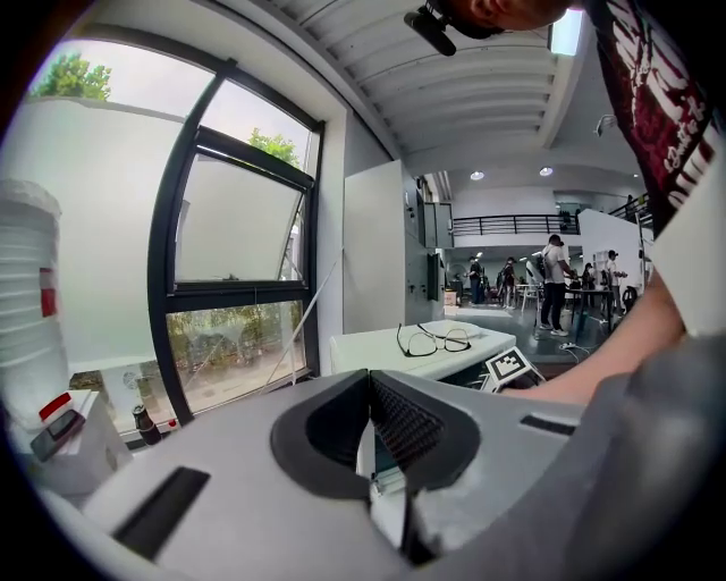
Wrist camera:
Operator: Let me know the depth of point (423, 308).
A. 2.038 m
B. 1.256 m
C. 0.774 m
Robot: B.
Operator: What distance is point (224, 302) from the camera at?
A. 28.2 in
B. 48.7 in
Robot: A.
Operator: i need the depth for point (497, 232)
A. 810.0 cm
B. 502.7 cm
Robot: B.
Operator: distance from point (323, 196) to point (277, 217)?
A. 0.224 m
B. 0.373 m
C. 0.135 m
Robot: B.
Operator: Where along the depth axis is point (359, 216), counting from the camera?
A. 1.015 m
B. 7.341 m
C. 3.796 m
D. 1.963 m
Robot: A.
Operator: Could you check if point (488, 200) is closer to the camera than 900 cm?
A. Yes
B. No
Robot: A.
